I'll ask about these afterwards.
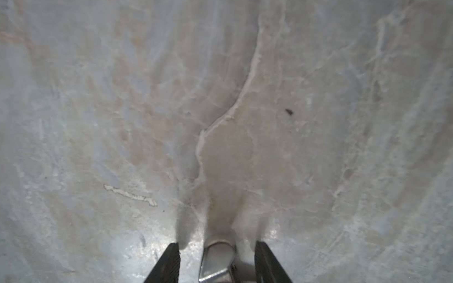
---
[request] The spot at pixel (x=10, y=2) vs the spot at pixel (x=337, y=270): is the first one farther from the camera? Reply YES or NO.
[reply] NO
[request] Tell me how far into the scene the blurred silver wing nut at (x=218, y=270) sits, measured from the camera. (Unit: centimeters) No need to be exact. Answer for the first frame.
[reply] Roughly 9 cm
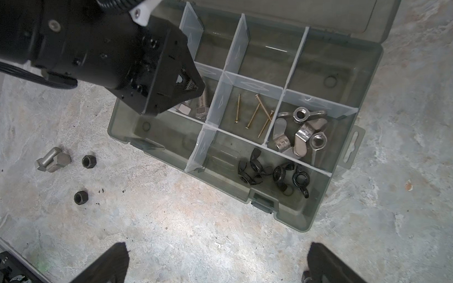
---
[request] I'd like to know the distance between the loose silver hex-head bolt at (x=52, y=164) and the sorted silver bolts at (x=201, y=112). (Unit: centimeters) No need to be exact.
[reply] Roughly 32 cm
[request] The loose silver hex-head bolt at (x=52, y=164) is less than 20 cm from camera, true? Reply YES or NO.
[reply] NO
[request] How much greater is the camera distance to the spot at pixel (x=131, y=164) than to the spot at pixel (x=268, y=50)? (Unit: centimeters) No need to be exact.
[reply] Roughly 5 cm
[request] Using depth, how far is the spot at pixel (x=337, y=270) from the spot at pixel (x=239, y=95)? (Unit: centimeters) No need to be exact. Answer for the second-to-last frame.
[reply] Roughly 10 cm
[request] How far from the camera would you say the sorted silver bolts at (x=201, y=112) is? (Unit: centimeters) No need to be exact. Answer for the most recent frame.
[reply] Roughly 28 cm
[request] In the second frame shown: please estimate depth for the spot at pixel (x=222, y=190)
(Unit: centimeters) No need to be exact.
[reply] Roughly 23 cm
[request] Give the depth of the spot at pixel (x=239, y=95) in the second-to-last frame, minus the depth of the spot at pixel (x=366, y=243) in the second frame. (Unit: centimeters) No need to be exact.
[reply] -15 cm
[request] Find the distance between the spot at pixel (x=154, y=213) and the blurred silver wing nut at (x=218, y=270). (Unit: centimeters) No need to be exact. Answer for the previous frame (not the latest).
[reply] Roughly 4 cm
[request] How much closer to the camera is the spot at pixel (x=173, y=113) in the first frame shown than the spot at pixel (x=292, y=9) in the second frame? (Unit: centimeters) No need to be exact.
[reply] 18 cm
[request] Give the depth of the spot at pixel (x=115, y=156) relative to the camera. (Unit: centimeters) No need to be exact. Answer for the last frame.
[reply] Roughly 32 cm
